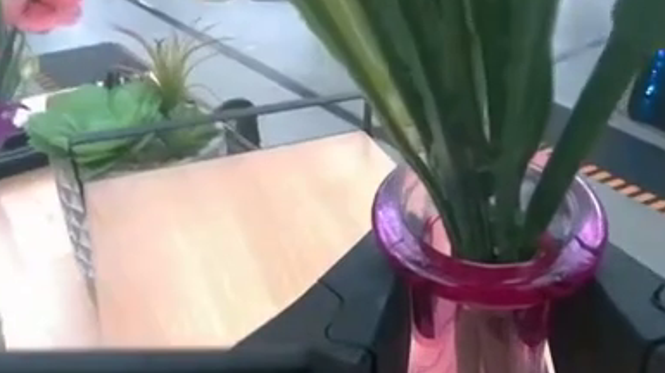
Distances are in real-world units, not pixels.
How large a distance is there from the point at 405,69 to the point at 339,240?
10.61 inches

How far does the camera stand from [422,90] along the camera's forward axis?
2.71 inches

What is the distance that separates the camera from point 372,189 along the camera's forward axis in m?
0.38

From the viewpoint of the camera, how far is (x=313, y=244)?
0.33 meters

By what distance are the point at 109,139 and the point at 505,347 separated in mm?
385

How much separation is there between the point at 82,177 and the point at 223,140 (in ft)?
0.34

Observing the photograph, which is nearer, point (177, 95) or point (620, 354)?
point (620, 354)

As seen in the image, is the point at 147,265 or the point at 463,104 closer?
the point at 463,104

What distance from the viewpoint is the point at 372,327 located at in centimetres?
6.4

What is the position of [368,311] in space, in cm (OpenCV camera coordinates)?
(0.5, 1.5, 6.8)

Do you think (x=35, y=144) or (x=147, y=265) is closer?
(x=147, y=265)

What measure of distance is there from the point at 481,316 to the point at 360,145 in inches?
13.81

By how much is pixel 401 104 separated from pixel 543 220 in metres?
0.03

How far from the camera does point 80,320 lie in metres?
0.48

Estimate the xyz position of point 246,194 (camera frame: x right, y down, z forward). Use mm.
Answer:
(-53, 4, 371)

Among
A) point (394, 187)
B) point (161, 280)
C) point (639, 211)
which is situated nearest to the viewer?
point (394, 187)

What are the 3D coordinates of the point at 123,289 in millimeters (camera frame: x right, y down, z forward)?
(-102, 51, 301)

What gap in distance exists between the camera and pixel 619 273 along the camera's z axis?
73 mm

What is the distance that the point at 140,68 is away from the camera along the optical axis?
48.2 cm

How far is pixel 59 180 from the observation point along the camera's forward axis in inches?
17.74

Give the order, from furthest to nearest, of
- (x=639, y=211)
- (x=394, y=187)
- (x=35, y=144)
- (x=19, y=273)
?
(x=639, y=211)
(x=19, y=273)
(x=35, y=144)
(x=394, y=187)

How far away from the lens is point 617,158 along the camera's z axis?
89.96 inches
